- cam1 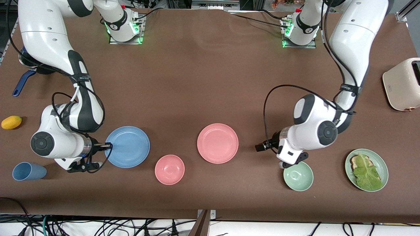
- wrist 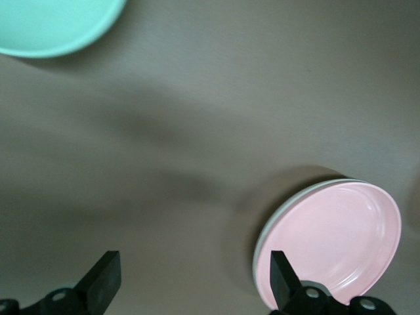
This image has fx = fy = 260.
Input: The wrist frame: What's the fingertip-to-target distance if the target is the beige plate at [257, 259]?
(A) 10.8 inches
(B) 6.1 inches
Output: (B) 6.1 inches
